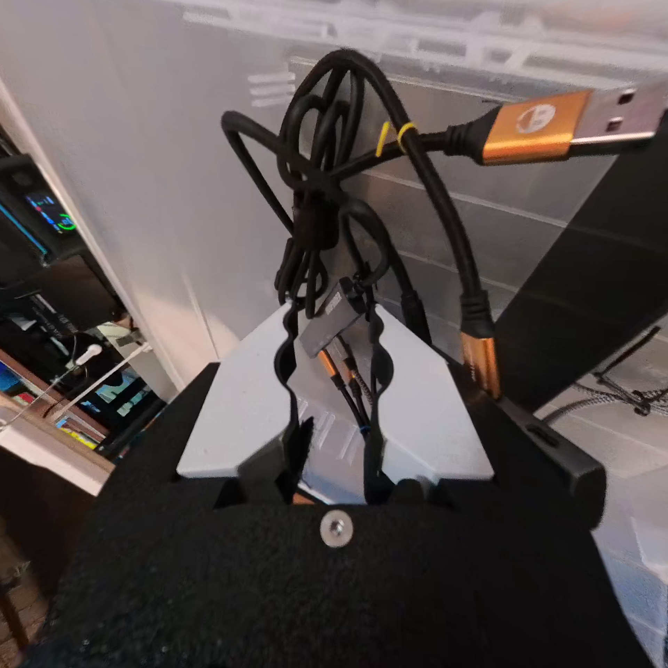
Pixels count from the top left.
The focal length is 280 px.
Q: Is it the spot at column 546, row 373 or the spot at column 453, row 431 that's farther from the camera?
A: the spot at column 546, row 373
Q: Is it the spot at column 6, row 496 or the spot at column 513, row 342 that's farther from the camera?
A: the spot at column 6, row 496
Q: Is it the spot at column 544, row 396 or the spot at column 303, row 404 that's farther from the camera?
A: the spot at column 303, row 404
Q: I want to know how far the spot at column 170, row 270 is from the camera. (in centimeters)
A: 26.9 centimeters
